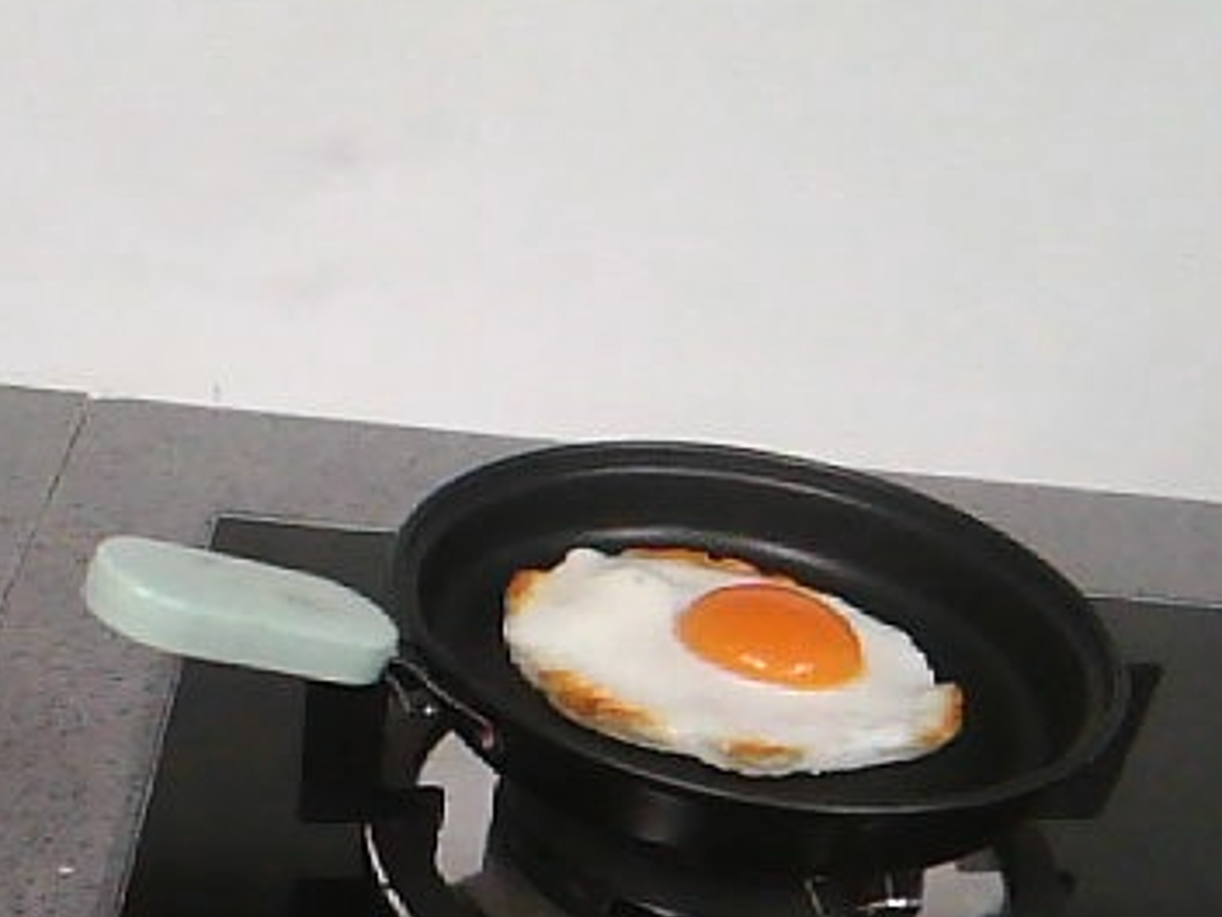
If a robot sorting these two by position mixed up its rule and ordered them right-to-left instead of left-to-right, which comes first, the fried egg at pixel 723,661 or the pale green pan handle? the fried egg
Which side of the pale green pan handle, right or left in the camera view, faces away from the fried egg at pixel 723,661? left
